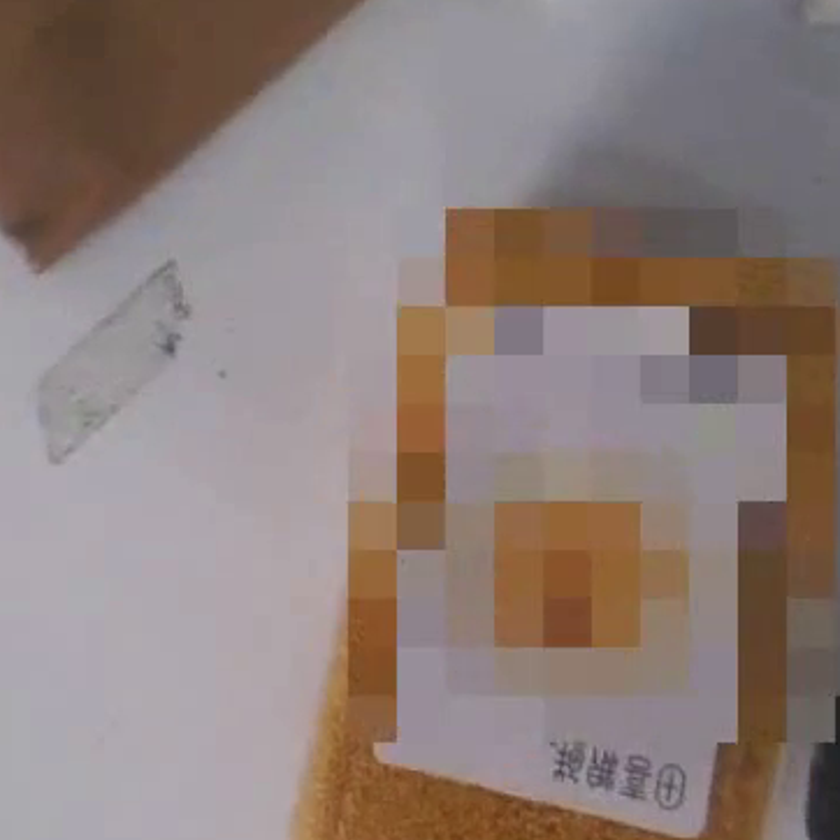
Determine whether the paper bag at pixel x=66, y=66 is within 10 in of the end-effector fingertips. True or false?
True
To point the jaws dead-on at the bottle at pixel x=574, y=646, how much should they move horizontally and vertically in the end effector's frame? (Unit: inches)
1.4 right, then 1.1 down
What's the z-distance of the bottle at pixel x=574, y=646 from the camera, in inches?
7.6
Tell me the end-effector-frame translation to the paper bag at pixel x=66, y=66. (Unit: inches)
2.5 left, then 2.5 up, then 5.9 forward
